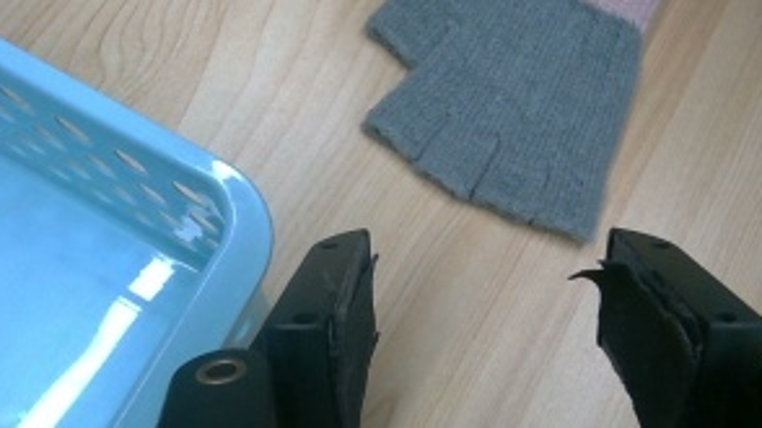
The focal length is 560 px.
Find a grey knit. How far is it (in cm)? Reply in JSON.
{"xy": [501, 118], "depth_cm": 22.1}
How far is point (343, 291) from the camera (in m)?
0.090
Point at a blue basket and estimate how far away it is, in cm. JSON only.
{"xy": [86, 232], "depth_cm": 18.5}
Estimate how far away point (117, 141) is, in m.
0.118
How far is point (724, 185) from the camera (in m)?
0.233
